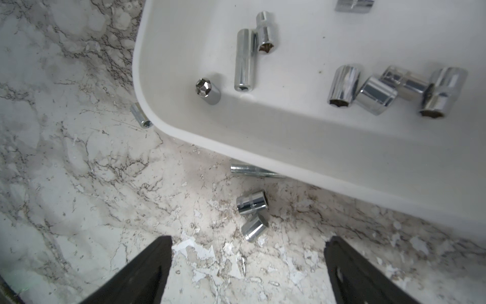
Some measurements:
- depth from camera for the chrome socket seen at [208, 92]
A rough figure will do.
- 15 cm
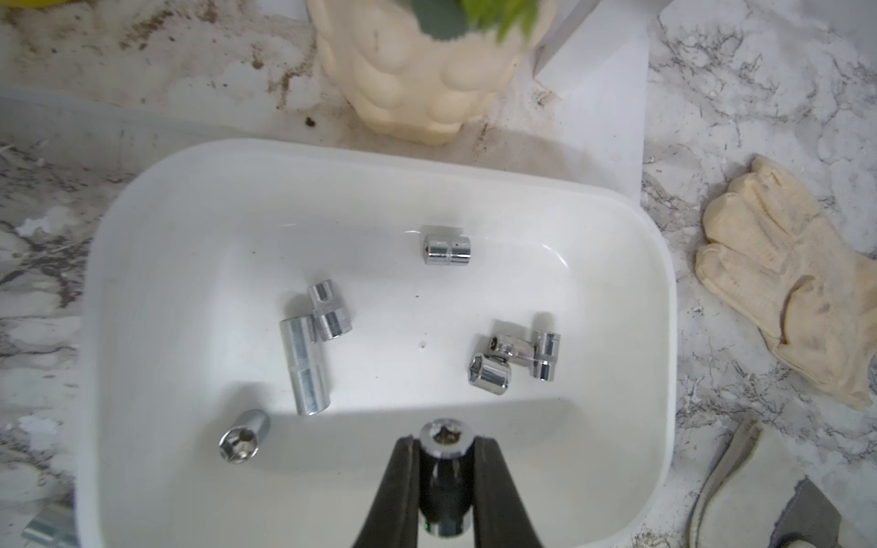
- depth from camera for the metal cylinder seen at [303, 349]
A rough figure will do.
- 16 cm
